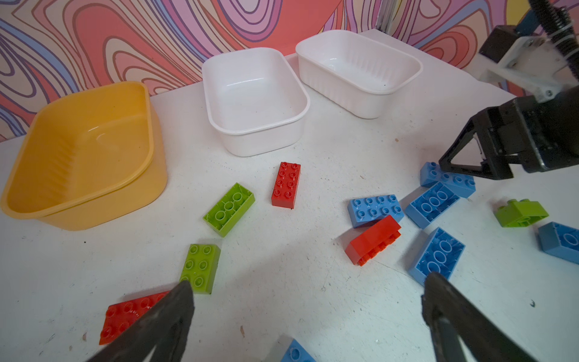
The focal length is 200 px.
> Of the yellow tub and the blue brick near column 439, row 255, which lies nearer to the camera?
The blue brick
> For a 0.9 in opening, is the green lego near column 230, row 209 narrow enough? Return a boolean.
False
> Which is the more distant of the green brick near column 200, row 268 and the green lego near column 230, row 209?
The green lego
